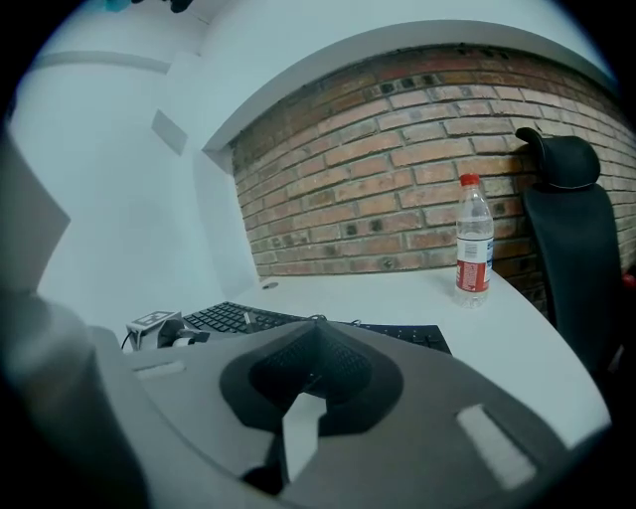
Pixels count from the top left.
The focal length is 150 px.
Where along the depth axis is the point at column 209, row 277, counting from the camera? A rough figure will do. 22 in
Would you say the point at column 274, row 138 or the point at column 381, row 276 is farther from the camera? the point at column 274, row 138
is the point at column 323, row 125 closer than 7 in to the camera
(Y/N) N
